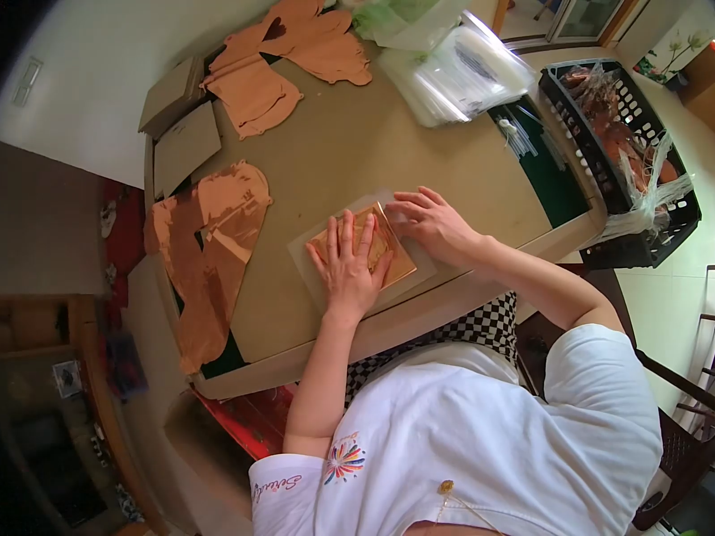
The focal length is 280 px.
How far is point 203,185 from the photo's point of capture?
494 millimetres

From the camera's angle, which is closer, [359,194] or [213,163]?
[359,194]

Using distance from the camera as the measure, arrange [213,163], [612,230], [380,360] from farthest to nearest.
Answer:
[380,360], [213,163], [612,230]

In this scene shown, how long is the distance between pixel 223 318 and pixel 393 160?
1.381 ft

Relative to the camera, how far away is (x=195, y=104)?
19.58 inches

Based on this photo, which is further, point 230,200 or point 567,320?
point 230,200

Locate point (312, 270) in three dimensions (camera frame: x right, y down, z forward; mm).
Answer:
(-72, 3, 439)

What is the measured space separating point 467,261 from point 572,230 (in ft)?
0.72

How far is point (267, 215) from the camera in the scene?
463 millimetres

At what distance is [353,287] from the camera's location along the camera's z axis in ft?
1.29

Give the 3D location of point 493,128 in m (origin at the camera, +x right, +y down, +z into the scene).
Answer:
(0.232, -0.246, 0.394)

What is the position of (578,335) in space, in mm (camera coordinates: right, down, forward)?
(233, 75, 216)

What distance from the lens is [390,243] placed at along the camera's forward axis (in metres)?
0.42

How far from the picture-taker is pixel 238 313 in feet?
1.52

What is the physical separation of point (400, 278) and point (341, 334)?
0.12 m

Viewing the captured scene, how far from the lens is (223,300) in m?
0.48

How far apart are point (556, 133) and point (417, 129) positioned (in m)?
0.28

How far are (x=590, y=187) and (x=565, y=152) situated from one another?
8.1 centimetres

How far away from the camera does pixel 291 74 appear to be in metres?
0.47

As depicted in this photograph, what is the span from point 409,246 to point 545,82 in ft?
1.51

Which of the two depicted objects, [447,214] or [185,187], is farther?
[185,187]

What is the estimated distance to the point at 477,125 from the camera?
397 mm

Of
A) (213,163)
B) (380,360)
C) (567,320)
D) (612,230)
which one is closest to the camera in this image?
(567,320)
